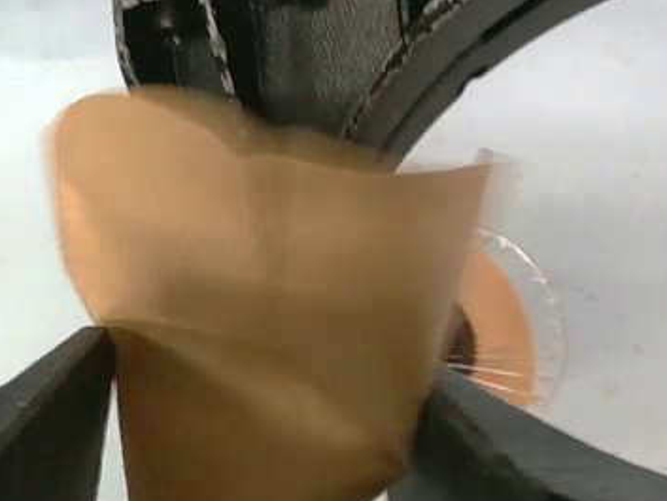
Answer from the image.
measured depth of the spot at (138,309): 12.7 centimetres.
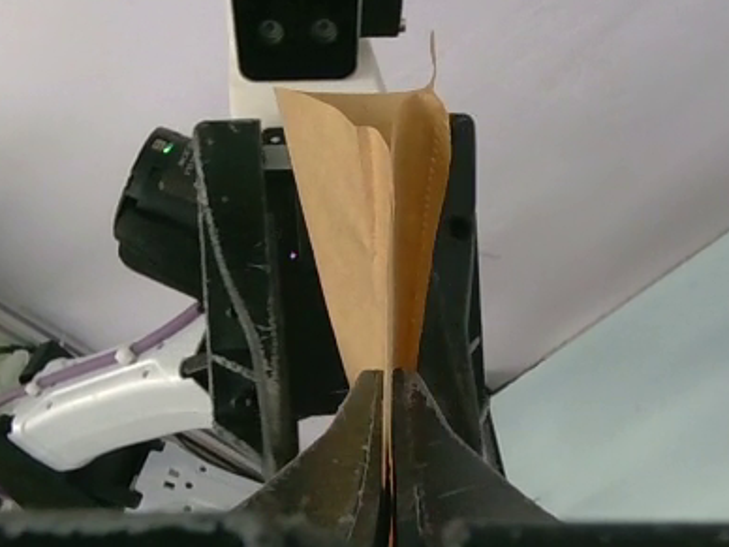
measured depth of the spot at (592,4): 65.6 centimetres.
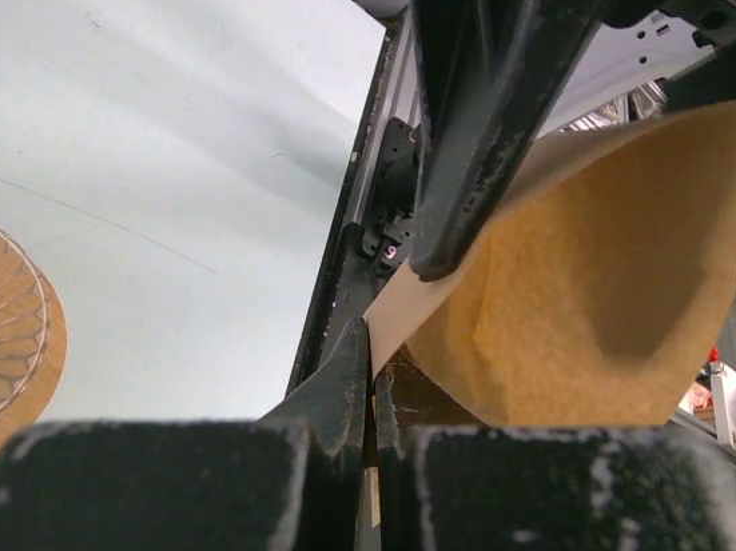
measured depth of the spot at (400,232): 58.3 centimetres.
